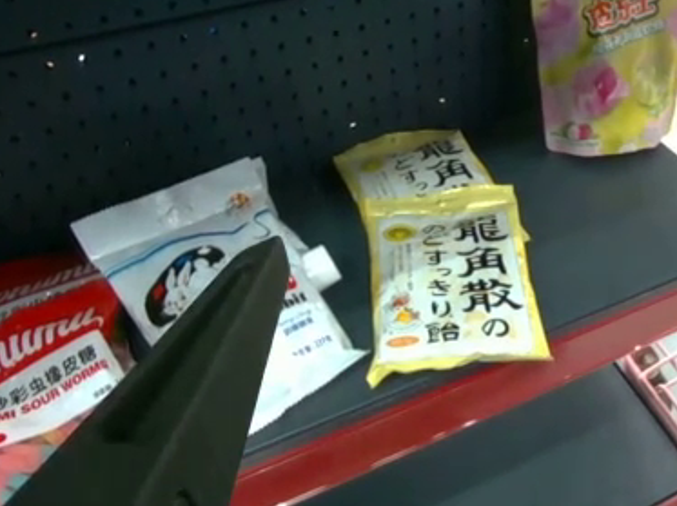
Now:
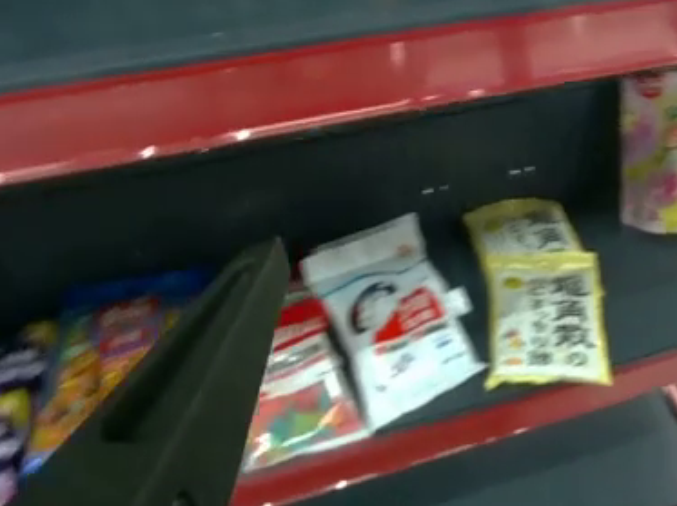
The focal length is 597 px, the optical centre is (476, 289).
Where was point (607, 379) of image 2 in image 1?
[543, 352]
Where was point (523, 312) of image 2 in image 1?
[416, 271]
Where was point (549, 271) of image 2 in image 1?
[450, 213]
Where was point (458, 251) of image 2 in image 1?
[328, 205]
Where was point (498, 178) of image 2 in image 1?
[375, 106]
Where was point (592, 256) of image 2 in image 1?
[508, 190]
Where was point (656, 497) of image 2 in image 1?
[626, 498]
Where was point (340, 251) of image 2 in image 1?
[135, 208]
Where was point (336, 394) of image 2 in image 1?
hidden
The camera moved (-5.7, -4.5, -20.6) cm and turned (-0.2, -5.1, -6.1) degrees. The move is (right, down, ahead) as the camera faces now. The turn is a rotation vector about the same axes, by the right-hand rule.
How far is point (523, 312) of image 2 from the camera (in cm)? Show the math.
Match in image 1: (416, 271)
Lens distortion: small
Without the rotation = (416, 271) rotated by (0.2, 5.1, 6.1) degrees = (472, 266)
Shift in x = 472 - 523 = -51 px
Pixels from centre = 472 - 476 = -4 px
Depth = (focal length * move right - pixels from centre * move ahead) / shift = (597 * (-5.7) - (-4) * (-20.6)) / (-51) = (-3402.9 - 82.4) / (-51) = -3485.3 / (-51) = 68.3 cm
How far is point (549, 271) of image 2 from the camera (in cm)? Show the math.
Match in image 1: (450, 213)
Lens distortion: small
Without the rotation = (450, 213) rotated by (0.2, 5.1, 6.1) degrees = (511, 211)
Shift in y = 211 - 271 = -60 px
Pixels from centre = 211 - 289 = -78 px
Depth = (focal length * move down - pixels from centre * move ahead) / shift = (597 * (-4.5) - (-78) * (-20.6)) / (-60) = (-2686.5 - 1606.8) / (-60) = -4293.3 / (-60) = 71.6 cm
